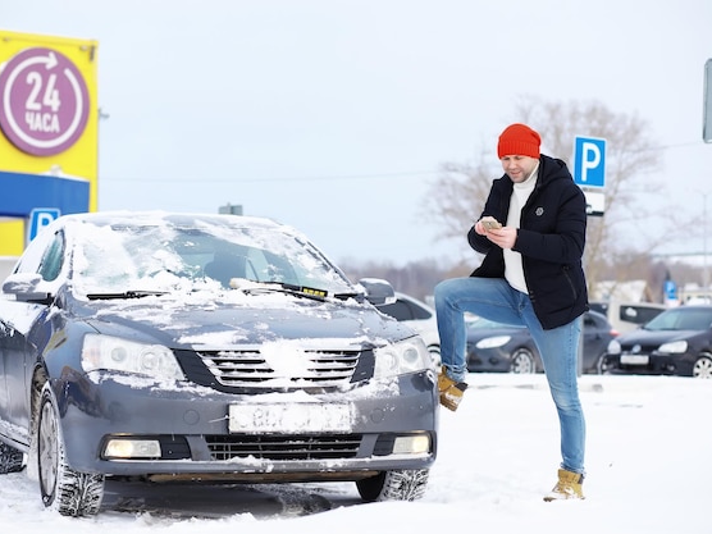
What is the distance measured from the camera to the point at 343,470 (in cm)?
664

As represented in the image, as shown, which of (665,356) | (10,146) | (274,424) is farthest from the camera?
(10,146)

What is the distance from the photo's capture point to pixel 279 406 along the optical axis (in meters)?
6.40

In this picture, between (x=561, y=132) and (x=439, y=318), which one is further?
(x=561, y=132)

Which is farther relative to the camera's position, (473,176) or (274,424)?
(473,176)

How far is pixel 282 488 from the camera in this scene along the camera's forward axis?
8208 mm

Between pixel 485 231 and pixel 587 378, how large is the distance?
1321cm

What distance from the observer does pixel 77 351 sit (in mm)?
6566

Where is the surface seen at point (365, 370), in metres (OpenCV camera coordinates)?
(0.04, 0.48, 6.72)

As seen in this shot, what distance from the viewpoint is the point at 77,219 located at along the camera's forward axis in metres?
8.17

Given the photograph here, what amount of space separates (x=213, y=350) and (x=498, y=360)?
62.2ft

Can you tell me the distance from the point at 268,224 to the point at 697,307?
16.5 metres

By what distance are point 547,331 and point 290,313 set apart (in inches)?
51.4

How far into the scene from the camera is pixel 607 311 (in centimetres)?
4496

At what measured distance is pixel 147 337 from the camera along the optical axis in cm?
651

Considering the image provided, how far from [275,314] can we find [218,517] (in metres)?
1.00

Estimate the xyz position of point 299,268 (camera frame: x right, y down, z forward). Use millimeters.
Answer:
(-315, 7, 7959)

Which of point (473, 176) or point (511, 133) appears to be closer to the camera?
point (511, 133)

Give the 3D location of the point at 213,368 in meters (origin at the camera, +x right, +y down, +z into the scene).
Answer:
(-0.64, 0.45, 6.43)

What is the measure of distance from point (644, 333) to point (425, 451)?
57.8 feet

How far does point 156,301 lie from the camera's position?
7.03 metres

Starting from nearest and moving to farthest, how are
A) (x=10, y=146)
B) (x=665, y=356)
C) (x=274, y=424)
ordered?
(x=274, y=424) < (x=665, y=356) < (x=10, y=146)

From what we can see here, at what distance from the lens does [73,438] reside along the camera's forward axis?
6.45 m
